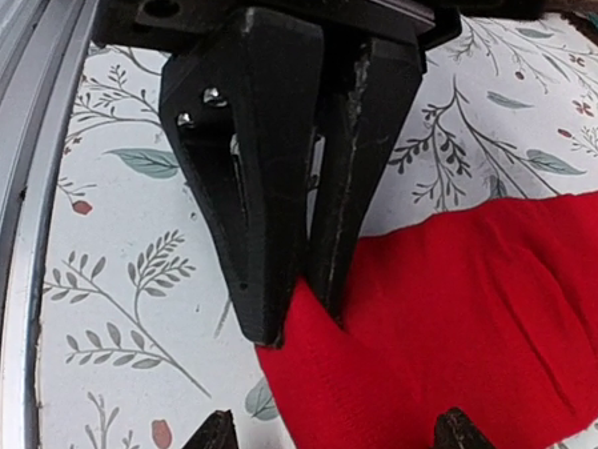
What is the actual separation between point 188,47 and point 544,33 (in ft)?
0.89

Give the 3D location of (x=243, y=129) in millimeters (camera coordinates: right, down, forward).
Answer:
(-12, -20, 94)

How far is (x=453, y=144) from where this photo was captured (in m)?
0.19

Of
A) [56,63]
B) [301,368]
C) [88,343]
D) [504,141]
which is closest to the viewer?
[301,368]

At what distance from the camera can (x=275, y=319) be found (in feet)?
0.36

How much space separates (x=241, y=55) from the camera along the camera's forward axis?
0.09 m

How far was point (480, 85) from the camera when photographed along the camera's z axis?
0.22m

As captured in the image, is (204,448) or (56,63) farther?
(56,63)

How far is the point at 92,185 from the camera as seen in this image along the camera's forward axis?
16.2cm

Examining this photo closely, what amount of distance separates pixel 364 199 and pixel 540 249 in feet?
0.23

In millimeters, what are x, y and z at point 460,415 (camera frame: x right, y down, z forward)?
(33, 40, 85)

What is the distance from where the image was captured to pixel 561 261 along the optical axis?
134mm

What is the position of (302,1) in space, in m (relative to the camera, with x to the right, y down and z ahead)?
(0.000, -0.048, 0.091)

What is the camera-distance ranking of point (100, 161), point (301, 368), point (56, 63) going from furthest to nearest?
point (56, 63), point (100, 161), point (301, 368)

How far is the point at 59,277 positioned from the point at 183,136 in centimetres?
6.4

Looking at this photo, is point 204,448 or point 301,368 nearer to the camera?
point 204,448

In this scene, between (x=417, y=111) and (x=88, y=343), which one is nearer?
(x=88, y=343)

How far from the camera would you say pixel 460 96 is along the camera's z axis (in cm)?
21.0

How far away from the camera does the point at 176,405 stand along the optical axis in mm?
116

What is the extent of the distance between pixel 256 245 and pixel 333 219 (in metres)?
0.02

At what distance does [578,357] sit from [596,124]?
0.15 m

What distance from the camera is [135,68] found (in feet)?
0.68

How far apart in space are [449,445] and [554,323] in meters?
0.07
